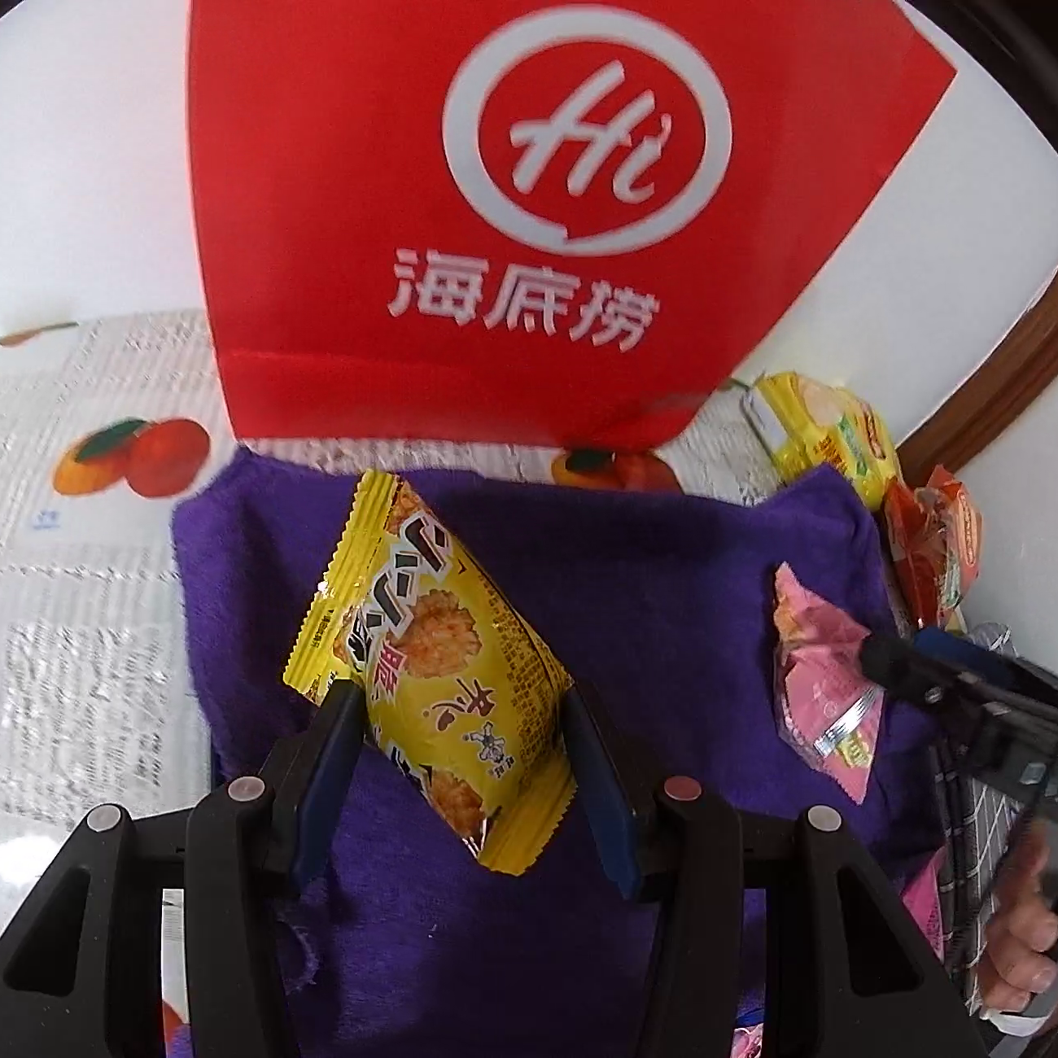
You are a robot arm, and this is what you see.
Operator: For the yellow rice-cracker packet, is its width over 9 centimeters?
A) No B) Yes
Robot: A
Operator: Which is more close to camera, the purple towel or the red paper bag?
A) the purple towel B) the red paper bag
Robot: B
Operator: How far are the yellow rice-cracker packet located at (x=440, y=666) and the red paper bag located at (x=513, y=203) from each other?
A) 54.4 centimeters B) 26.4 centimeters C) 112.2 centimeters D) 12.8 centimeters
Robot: D
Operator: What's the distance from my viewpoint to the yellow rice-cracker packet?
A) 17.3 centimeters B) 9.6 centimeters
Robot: B
